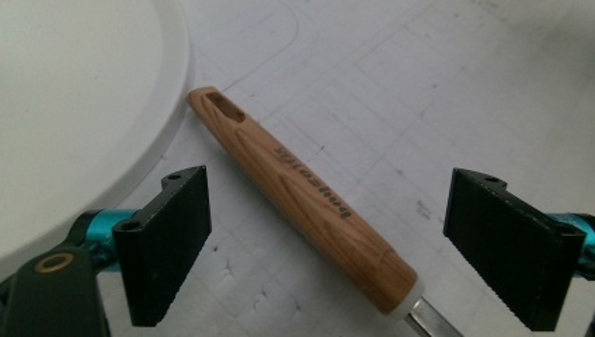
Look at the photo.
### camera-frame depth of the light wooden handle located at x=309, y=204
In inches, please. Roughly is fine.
About 4 inches from the camera.

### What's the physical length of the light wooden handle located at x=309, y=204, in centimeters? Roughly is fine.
About 12 centimeters, I think.

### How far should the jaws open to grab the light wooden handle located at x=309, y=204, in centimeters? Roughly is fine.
Looks like 2 centimeters.

